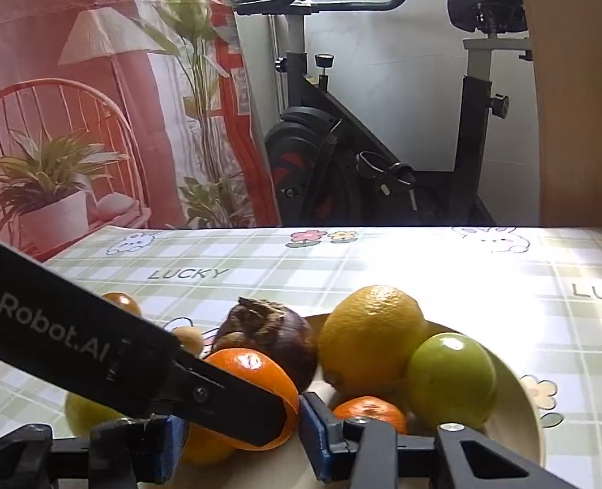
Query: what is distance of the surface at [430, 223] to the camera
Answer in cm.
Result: 104.4 centimetres
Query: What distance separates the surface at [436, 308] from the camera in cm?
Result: 29.9 centimetres
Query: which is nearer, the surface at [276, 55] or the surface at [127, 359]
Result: The surface at [127, 359]
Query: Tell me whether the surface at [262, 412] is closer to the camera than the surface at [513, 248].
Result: Yes
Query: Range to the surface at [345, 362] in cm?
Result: 19.9 centimetres
